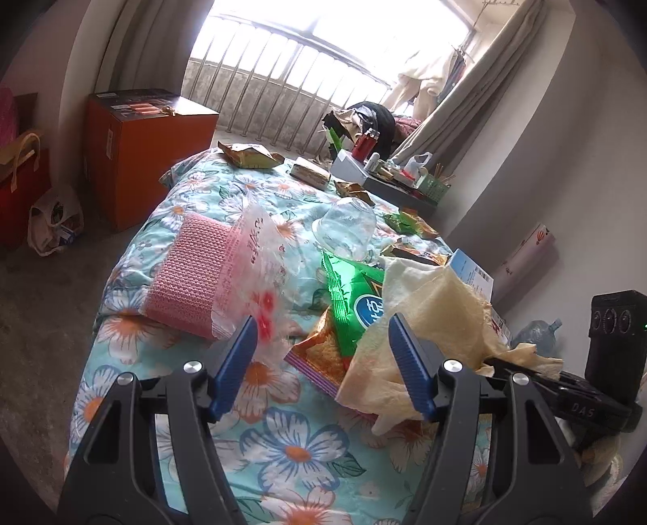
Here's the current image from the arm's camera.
<question>Which is nearest the camera out of the spot at column 505, row 180 and the spot at column 170, row 318?</question>
<answer>spot at column 170, row 318</answer>
<question>I need to know if the spot at column 234, row 260 is closer than 100 mm to the camera. (yes/no)</question>
<answer>No.</answer>
<question>What's the distance from my viewpoint to the spot at column 398, row 126, in millimetres? Just the number.</question>
<answer>1573</answer>
<question>Which is the closer of the two, the spot at column 504, row 239 or the spot at column 520, row 337?</question>
<answer>spot at column 520, row 337</answer>
<question>Along the viewing direction, how far away is the spot at column 429, row 109, in millimetres? Just the number.</question>
<answer>1738</answer>
